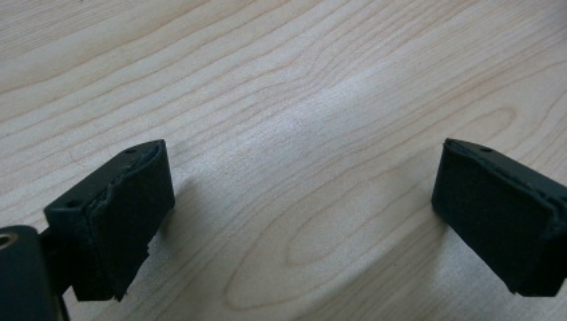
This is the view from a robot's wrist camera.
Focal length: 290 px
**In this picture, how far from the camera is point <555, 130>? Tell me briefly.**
Point <555, 130> appears at a camera distance of 0.110 m.

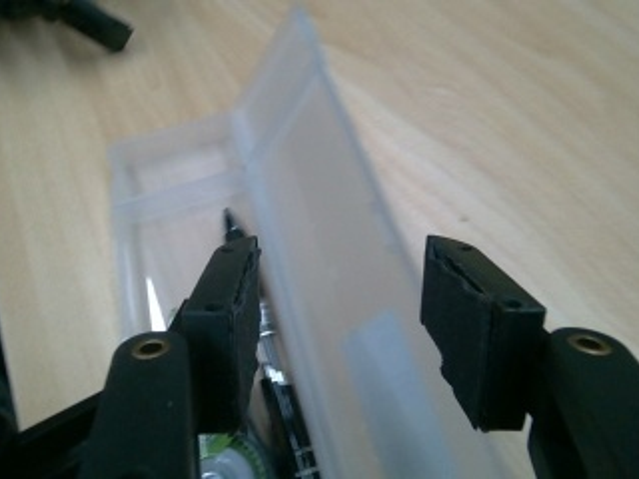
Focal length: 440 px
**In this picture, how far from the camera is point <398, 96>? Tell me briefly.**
Point <398, 96> appears at a camera distance of 0.268 m.

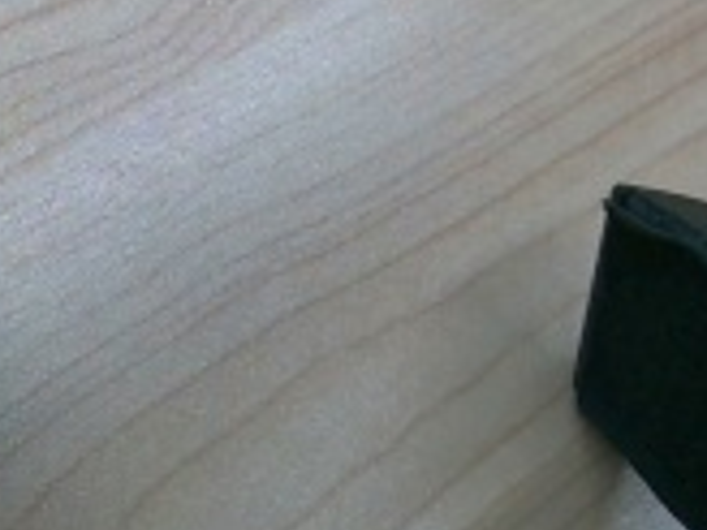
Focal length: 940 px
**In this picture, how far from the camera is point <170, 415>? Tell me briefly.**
Point <170, 415> appears at a camera distance of 0.098 m.

